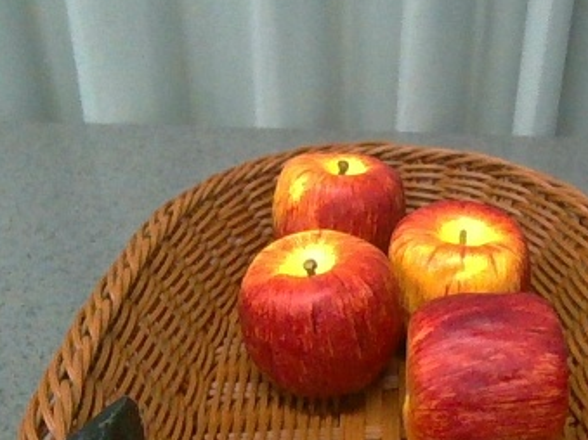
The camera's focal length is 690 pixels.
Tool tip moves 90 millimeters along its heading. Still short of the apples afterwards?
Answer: yes
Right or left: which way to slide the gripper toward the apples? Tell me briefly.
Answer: Left, I think.
